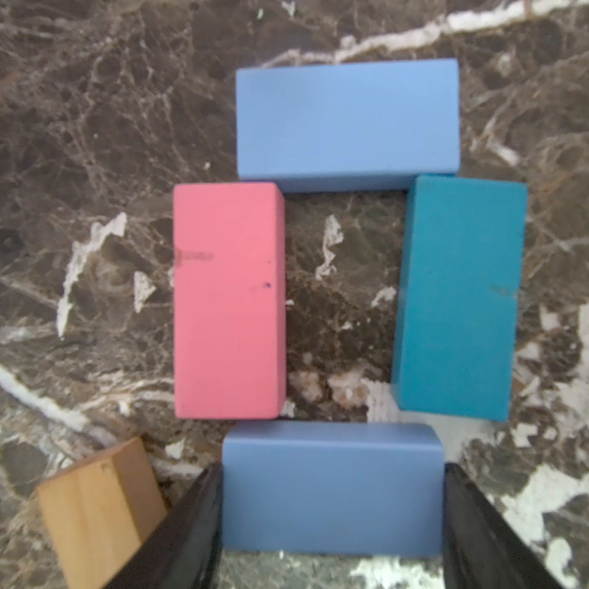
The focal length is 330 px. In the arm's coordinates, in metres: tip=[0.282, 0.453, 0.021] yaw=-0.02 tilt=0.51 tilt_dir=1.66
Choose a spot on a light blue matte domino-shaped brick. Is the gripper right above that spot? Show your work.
Light blue matte domino-shaped brick: pixel (332, 487)
Spot straight below the gripper: (332, 484)
Error right in the image ≈ 0.001 m
Error up in the image ≈ 0.003 m
Image right, in the arm's axes = (cos(yaw), sin(yaw)) = (cos(-0.02), sin(-0.02)) = (1.000, -0.020)
Image up, in the arm's axes = (-sin(yaw), cos(yaw)) = (0.020, 1.000)
Move = error right × image right + error up × image up = 0.001 × (1.000, -0.020) + 0.003 × (0.020, 1.000) = (0.001, 0.003) m
New position = tip + move = (0.282, 0.453) + (0.001, 0.003) = (0.283, 0.456) m
Length of the move = √(0.001² + 0.003²) = 0.003 m
Lined up (within 0.02 m)? 0.003 < 0.02, so yes
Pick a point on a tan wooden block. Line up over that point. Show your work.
Tan wooden block: pixel (97, 504)
Spot straight below the gripper: (332, 484)
Error right in the image ≈ -0.065 m
Error up in the image ≈ -0.004 m
Image right, in the arm's axes = (cos(yaw), sin(yaw)) = (cos(-0.02), sin(-0.02)) = (1.000, -0.020)
Image up, in the arm's axes = (-sin(yaw), cos(yaw)) = (0.020, 1.000)
Move = error right × image right + error up × image up = -0.065 × (1.000, -0.020) + (-0.004) × (0.020, 1.000) = (-0.065, -0.003) m
New position = tip + move = (0.282, 0.453) + (-0.065, -0.003) = (0.217, 0.450) m
Length of the move = √((-0.065)² + (-0.003)²) = 0.065 m
Already lined up (within 0.02 m)? 0.065 ≥ 0.02, so no
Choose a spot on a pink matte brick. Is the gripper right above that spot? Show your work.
Pink matte brick: pixel (227, 301)
Spot straight below the gripper: (332, 484)
Error right in the image ≈ -0.029 m
Error up in the image ≈ 0.049 m
Image right, in the arm's axes = (cos(yaw), sin(yaw)) = (cos(-0.02), sin(-0.02)) = (1.000, -0.020)
Image up, in the arm's axes = (-sin(yaw), cos(yaw)) = (0.020, 1.000)
Move = error right × image right + error up × image up = -0.029 × (1.000, -0.020) + 0.049 × (0.020, 1.000) = (-0.028, 0.050) m
New position = tip + move = (0.282, 0.453) + (-0.028, 0.050) = (0.254, 0.503) m
Length of the move = √((-0.028)² + 0.050²) = 0.057 m
Lined up (within 0.02 m)? 0.057 ≥ 0.02, so no
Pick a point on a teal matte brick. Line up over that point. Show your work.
Teal matte brick: pixel (459, 298)
Spot straight below the gripper: (332, 484)
Error right in the image ≈ 0.034 m
Error up in the image ≈ 0.051 m
Image right, in the arm's axes = (cos(yaw), sin(yaw)) = (cos(-0.02), sin(-0.02)) = (1.000, -0.020)
Image up, in the arm's axes = (-sin(yaw), cos(yaw)) = (0.020, 1.000)
Move = error right × image right + error up × image up = 0.034 × (1.000, -0.020) + 0.051 × (0.020, 1.000) = (0.035, 0.050) m
New position = tip + move = (0.282, 0.453) + (0.035, 0.050) = (0.317, 0.503) m
Length of the move = √(0.035² + 0.050²) = 0.061 m
Already lined up (within 0.02 m)? 0.061 ≥ 0.02, so no
